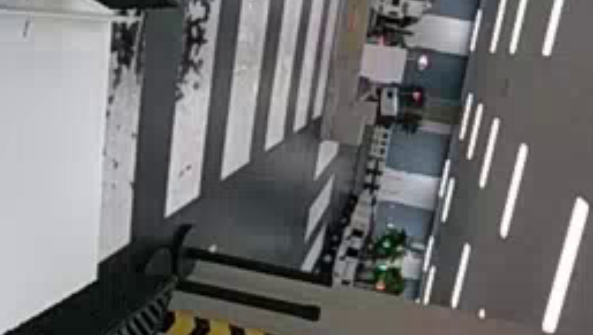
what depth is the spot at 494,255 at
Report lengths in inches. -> 259.0
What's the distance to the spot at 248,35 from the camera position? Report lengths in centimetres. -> 331.2
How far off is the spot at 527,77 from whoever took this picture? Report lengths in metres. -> 6.665
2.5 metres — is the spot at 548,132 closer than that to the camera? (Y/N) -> N
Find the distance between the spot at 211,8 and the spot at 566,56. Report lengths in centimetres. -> 408.8
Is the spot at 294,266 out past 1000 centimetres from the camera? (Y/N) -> N
